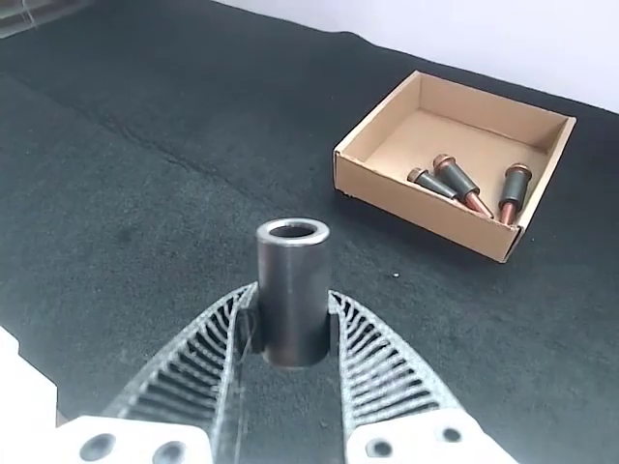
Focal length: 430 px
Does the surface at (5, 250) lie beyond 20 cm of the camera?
yes
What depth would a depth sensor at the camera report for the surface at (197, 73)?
about 53.1 cm
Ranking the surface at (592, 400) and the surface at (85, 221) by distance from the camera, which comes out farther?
the surface at (85, 221)
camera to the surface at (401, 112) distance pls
about 44.2 cm
